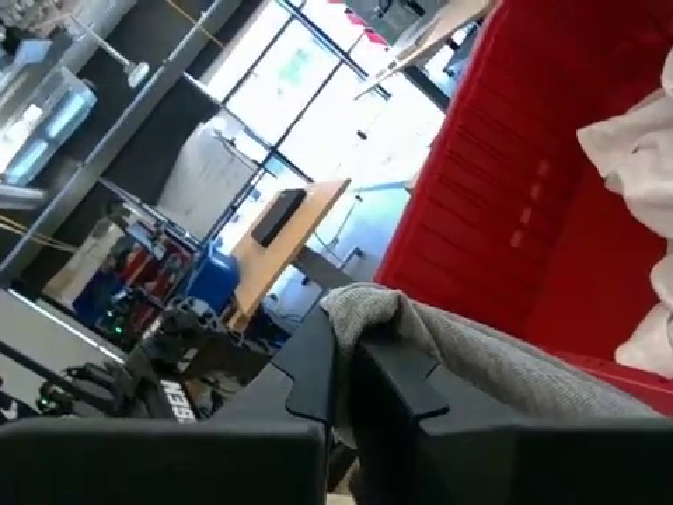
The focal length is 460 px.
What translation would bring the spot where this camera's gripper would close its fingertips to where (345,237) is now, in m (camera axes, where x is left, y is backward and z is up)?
(-0.068, -3.992, 0.151)

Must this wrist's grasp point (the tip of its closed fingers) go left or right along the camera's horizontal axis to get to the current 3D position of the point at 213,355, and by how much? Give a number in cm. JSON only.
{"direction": "left", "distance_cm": 13.5}

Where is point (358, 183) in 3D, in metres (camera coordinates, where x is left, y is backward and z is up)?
(-0.204, -4.551, 0.688)

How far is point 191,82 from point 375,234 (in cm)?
251.9

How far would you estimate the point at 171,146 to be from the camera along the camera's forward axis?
447.2cm

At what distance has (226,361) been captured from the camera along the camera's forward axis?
0.501 metres

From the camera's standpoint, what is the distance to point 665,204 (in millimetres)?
405

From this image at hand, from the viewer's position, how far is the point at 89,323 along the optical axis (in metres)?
3.877

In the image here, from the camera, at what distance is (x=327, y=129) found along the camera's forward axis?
4.923 m

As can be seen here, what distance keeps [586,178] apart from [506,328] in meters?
0.221

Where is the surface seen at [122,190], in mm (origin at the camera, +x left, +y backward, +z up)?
(2111, -4343, 616)

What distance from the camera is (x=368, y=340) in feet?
0.283

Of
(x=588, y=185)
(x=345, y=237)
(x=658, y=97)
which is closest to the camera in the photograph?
(x=658, y=97)

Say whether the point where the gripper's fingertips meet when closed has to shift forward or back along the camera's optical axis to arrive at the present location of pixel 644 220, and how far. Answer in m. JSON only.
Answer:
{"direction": "forward", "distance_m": 0.317}

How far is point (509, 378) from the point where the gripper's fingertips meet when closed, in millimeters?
36

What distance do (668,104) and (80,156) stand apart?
4747 mm

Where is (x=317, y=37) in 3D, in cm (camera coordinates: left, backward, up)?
(20.9, -480.7, 228.0)

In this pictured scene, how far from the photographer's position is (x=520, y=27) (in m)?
0.562

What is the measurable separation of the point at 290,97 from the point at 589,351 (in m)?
4.702

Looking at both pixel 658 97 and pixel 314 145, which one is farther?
pixel 314 145

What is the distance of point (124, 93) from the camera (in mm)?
4275

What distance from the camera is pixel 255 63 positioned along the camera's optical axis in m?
4.666

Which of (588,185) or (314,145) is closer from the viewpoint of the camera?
(588,185)

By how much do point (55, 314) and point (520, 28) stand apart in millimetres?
4380

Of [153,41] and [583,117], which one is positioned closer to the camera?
[583,117]

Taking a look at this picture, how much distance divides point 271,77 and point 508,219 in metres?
4.614

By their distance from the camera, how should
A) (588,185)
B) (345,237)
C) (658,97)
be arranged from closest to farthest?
(658,97) < (588,185) < (345,237)
